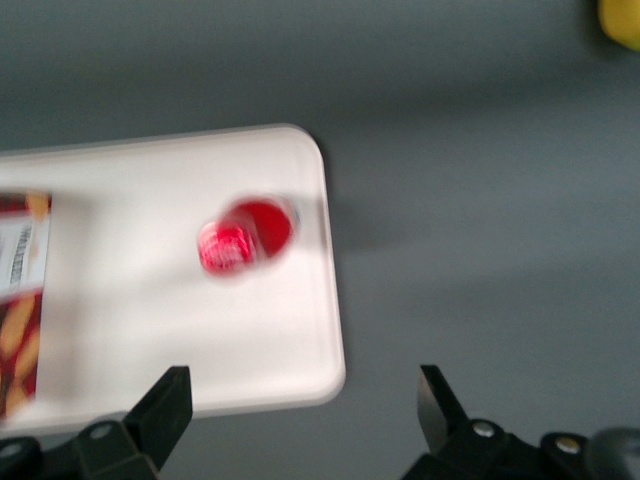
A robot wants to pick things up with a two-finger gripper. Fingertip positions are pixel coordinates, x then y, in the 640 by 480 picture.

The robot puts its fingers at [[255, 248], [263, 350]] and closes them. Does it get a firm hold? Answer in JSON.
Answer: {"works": false, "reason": "finger_hits_object"}

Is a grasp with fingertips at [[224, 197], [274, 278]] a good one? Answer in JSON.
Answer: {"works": true}

